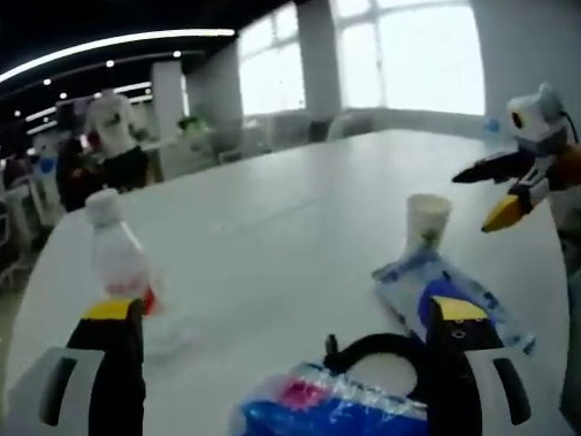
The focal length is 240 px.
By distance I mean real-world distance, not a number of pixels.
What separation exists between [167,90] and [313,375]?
5758 millimetres

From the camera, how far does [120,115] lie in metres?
1.83

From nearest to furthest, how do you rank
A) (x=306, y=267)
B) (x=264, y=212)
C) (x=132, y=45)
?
(x=306, y=267)
(x=264, y=212)
(x=132, y=45)

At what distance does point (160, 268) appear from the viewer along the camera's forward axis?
35.5cm

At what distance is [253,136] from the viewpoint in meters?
2.89

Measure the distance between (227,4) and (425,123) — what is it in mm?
3451

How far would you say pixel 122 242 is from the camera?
0.539ft

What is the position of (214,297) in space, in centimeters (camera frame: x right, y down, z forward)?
(-9.7, 10.4, 29.6)

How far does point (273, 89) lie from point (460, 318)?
4.01 m

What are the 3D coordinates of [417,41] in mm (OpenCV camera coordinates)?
(1259, -1666, 1676)

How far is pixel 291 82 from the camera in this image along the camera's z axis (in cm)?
315.7

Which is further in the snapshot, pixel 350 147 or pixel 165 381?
pixel 350 147

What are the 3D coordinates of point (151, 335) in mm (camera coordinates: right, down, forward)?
(-161, 142, 230)

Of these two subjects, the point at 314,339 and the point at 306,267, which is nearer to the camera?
the point at 314,339

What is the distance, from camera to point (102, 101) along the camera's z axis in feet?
5.55

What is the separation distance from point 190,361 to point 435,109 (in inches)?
99.58

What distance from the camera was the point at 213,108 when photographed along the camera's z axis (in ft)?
16.46

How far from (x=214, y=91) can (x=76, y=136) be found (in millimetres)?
3575

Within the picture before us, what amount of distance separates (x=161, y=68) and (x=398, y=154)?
5.47 meters

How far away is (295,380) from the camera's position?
160 millimetres

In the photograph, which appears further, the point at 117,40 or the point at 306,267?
the point at 117,40

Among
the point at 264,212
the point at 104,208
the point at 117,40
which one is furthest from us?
the point at 117,40

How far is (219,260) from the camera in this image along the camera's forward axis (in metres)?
0.37
